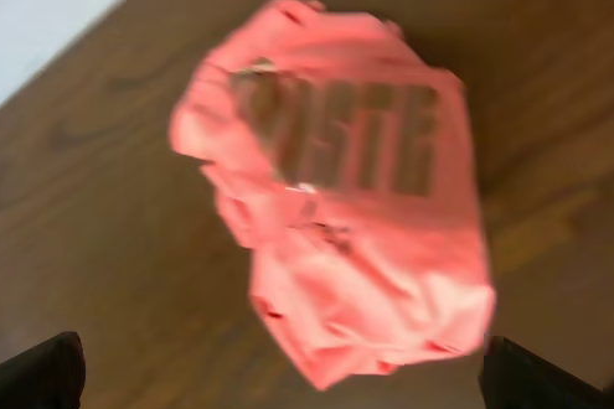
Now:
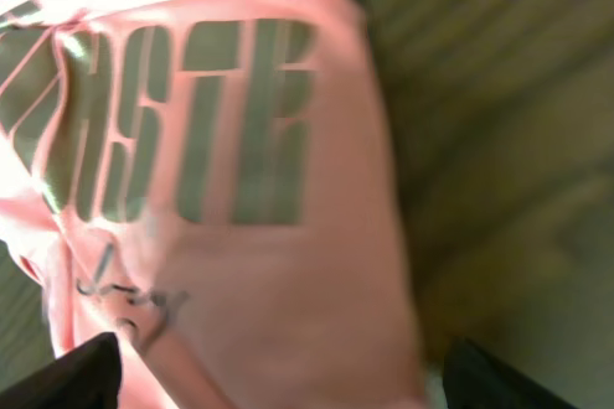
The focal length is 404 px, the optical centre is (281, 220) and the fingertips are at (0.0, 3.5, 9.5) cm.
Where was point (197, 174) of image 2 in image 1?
[369, 165]
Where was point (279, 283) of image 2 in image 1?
[415, 223]
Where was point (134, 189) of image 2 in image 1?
[331, 171]
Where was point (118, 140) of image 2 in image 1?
[319, 143]
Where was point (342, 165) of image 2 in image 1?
[451, 167]
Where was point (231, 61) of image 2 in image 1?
[389, 105]
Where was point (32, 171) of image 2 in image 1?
[266, 156]
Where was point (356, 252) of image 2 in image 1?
[456, 213]
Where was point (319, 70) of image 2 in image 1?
[440, 115]
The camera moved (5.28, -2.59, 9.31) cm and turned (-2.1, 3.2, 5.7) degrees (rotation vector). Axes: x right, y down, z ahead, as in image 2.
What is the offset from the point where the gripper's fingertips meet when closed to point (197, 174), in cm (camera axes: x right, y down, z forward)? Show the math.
In image 1: (369, 165)
Lens distortion: small
With the camera's turn undone = (369, 165) rotated by (2.1, -3.2, -5.7) degrees = (340, 143)
Parallax in x = 340 - 197 = 143 px
Pixels from centre = 340 - 281 = 59 px
Depth = (focal length * move right - pixels from centre * move ahead) / parallax = (404 * 5.28 - 59 * 9.31) / 143 = (2133.12 - 549.29) / 143 = 1583.83 / 143 = 11.1 cm
Right of the camera = (x - centre x) * depth / focal length = (197 - 281) * 11.1 / 404 = -2.3 cm
Down from the camera = (y - centre y) * depth / focal length = (174 - 220) * 11.1 / 404 = -1.3 cm
Offset = (right, down, depth) - fingertips = (-2.3, -1.3, 11.1) - (0.0, 3.5, 9.5) = (-2.3, -4.8, 1.6) cm
Is that point where the fingertips would close? no
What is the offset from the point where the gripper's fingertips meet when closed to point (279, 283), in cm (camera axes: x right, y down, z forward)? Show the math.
In image 1: (415, 223)
Lens distortion: small
With the camera's turn undone = (415, 223) rotated by (2.1, -3.2, -5.7) degrees = (389, 196)
Parallax in x = 389 - 279 = 110 px
Pixels from centre = 389 - 281 = 108 px
Depth = (focal length * move right - pixels from centre * move ahead) / parallax = (404 * 5.28 - 108 * 9.31) / 110 = (2133.12 - 1005.48) / 110 = 1127.64 / 110 = 10.3 cm
Right of the camera = (x - centre x) * depth / focal length = (279 - 281) * 10.3 / 404 = -0.1 cm
Down from the camera = (y - centre y) * depth / focal length = (283 - 220) * 10.3 / 404 = 1.6 cm
Offset = (right, down, depth) - fingertips = (-0.1, 1.6, 10.3) - (0.0, 3.5, 9.5) = (-0.1, -1.9, 0.8) cm
Is that point where the fingertips would close? maybe
